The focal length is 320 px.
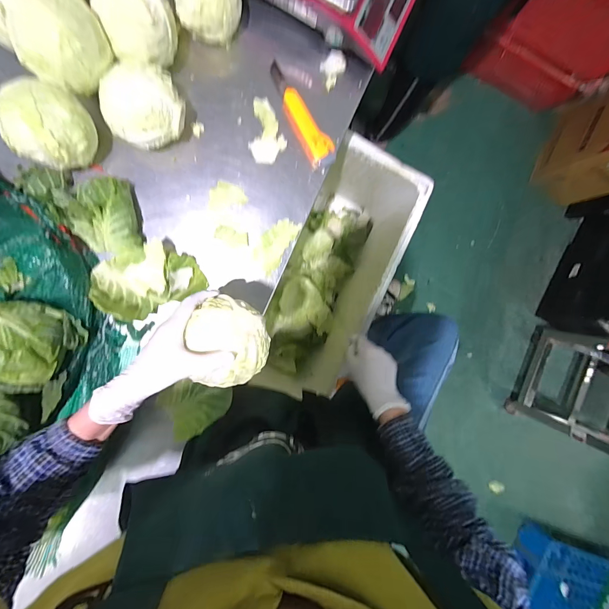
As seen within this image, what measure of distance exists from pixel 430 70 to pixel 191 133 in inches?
31.08

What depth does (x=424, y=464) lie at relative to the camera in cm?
44.1

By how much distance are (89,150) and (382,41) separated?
51.8 cm

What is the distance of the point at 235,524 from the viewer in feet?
0.71

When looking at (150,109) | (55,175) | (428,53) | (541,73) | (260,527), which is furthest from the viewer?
(541,73)

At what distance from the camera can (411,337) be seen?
687 mm

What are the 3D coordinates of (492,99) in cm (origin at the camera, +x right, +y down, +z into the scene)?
(92.6, -100.8, 156.6)

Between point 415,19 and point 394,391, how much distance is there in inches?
40.87

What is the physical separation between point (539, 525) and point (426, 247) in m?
1.50

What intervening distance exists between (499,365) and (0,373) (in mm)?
1875

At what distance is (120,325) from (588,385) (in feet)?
7.04

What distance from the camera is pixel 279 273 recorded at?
59.6 cm

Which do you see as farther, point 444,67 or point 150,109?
point 444,67

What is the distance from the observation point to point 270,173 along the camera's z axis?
0.58m

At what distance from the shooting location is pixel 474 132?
1.67 m

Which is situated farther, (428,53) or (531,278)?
(531,278)

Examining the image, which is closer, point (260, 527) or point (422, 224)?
point (260, 527)

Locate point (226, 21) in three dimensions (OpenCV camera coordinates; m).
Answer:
(-0.123, -0.446, 0.501)

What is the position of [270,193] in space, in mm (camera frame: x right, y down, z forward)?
(-63, -202, 580)

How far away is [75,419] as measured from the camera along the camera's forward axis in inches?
13.18

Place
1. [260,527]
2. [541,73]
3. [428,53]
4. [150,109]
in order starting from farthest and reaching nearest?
[541,73] → [428,53] → [150,109] → [260,527]

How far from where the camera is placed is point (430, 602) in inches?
8.58

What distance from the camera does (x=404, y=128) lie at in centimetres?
142.0
